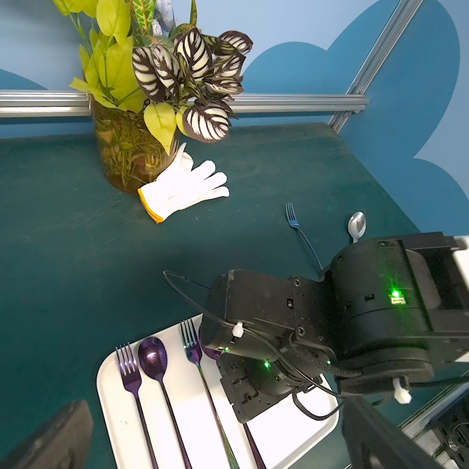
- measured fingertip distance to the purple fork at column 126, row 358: 30.1 centimetres.
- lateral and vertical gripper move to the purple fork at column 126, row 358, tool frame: 12.2 centimetres left, 19.4 centimetres down.
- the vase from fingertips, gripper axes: 14.1 centimetres left, 2.0 centimetres up, 40.8 centimetres forward.
